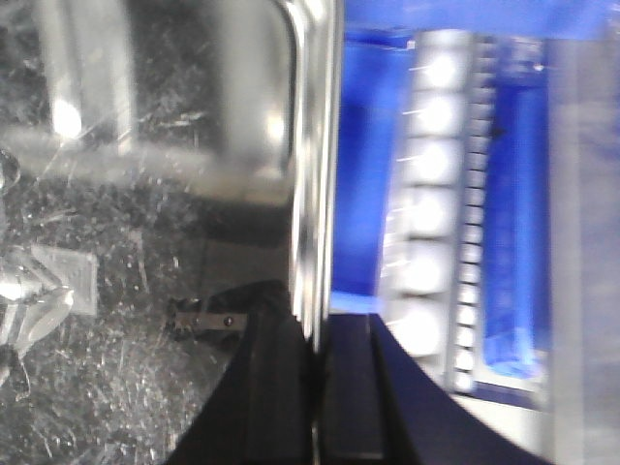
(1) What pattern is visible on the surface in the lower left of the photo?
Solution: The surface is dark with irregular, lighter speckles.
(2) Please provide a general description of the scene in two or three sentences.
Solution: The photo is a blurry close-up divided by a shiny, pale vertical edge. To its left is a dark, speckled area with bright reflections, and to its right is a blue area with columns of rounded white shapes. Dark parts, probably belonging to the gripper, extend into view from the bottom.
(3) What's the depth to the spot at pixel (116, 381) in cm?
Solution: 17.8 cm
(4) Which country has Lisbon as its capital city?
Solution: Portugal
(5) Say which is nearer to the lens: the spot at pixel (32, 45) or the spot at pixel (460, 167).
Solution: the spot at pixel (32, 45)
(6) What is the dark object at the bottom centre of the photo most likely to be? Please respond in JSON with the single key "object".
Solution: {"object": "gripper"}
